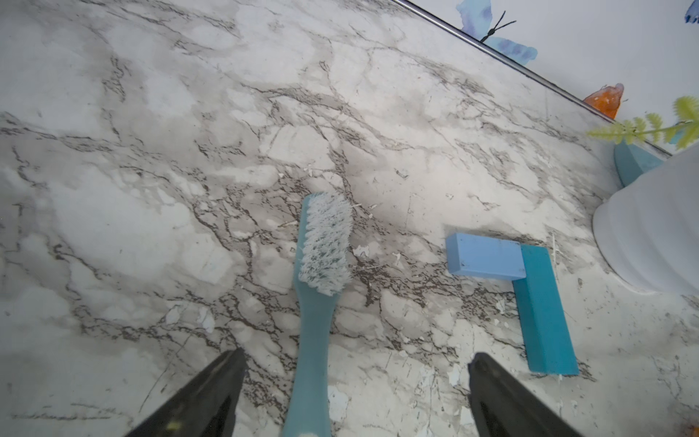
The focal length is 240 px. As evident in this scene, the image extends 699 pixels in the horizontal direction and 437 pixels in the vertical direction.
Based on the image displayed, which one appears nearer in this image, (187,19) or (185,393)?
(185,393)

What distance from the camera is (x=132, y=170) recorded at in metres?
0.165

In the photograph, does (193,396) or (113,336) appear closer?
(193,396)

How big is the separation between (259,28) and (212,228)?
0.645 ft

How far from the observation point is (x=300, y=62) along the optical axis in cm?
23.7

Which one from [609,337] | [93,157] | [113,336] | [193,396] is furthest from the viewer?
[609,337]

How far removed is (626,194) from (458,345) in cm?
21.8

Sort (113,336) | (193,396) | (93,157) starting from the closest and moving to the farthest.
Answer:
(193,396), (113,336), (93,157)

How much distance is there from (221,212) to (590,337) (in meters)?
0.314

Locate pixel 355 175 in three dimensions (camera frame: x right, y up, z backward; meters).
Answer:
(0.002, 0.037, -0.208)

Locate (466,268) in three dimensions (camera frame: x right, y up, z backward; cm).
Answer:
(8.6, -3.3, -18.6)

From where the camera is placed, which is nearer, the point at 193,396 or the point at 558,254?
the point at 193,396

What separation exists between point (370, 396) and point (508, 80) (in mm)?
371

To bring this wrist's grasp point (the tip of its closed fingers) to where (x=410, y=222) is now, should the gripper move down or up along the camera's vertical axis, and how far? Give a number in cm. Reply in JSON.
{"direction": "up", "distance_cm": 5.0}

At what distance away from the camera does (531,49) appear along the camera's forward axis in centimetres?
34.4

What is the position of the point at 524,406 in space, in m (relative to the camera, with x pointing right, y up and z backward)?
(0.047, -0.047, -0.067)

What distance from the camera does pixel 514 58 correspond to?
1.178 ft

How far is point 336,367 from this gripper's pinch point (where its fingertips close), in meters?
0.070

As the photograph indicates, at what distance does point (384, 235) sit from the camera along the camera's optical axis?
0.195 metres

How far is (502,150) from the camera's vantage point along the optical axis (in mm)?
266

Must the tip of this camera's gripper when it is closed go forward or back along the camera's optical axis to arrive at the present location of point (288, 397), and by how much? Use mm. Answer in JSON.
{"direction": "forward", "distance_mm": 48}

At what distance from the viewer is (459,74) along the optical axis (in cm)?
29.5

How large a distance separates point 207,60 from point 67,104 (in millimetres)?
99

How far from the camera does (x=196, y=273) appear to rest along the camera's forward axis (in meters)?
0.153

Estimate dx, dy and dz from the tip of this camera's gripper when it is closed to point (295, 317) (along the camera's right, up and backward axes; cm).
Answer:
(-3.7, -0.7, -6.3)

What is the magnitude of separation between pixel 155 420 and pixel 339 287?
105mm

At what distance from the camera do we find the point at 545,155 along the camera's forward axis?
281 mm
